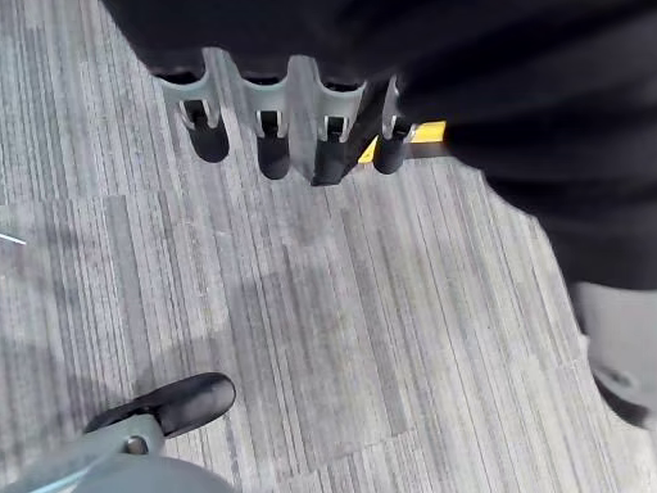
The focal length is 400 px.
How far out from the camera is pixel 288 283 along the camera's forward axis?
638 millimetres

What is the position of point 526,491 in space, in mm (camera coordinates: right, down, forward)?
(348, 432, 704)

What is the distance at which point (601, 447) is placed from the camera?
0.761 meters

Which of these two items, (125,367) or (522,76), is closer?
(522,76)

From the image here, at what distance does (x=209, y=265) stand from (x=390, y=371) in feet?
1.138

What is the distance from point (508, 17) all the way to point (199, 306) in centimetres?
58.4

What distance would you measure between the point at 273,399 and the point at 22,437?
1.064ft

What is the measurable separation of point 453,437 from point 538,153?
2.342ft

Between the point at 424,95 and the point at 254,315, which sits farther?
the point at 254,315

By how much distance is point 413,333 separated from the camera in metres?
0.694

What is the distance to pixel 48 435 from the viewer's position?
0.502 m

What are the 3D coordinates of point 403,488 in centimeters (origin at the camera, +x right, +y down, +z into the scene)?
(11.9, 38.9, 63.8)

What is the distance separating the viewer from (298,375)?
0.617 meters

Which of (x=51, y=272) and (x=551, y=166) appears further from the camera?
(x=51, y=272)

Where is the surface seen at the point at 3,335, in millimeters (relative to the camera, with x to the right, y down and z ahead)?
(-426, 117, 506)

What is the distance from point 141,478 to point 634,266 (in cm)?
27.0

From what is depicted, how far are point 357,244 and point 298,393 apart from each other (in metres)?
0.263

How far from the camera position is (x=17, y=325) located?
513mm

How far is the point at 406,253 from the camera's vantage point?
716 millimetres

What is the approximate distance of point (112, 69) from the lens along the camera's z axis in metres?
0.609

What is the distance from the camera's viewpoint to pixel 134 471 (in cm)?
24.6
